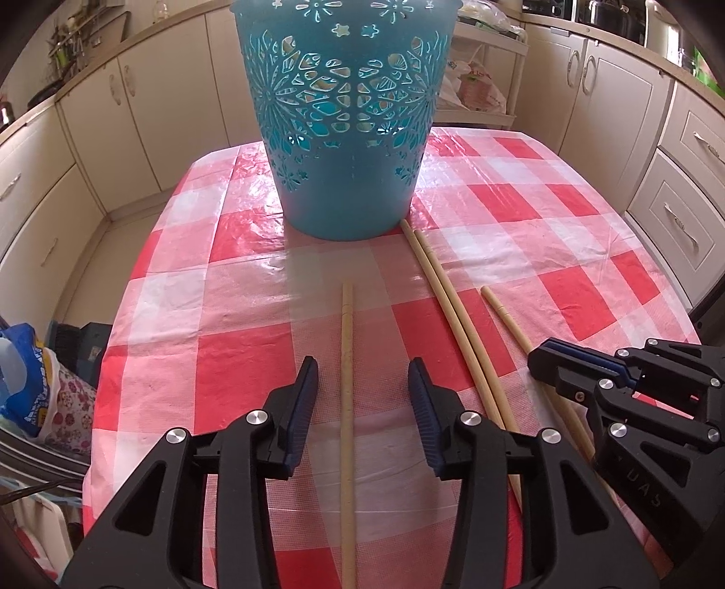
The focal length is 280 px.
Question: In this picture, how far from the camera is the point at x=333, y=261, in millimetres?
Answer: approx. 173 millimetres

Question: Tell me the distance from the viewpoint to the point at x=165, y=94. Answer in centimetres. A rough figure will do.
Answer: approx. 60 centimetres

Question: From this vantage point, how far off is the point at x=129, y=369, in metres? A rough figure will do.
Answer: approx. 0.12 metres

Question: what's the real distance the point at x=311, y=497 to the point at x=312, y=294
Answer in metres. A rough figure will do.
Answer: approx. 0.11 metres

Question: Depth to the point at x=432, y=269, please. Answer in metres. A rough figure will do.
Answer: approx. 0.16 metres

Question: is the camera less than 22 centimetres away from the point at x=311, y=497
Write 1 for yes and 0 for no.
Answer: 1

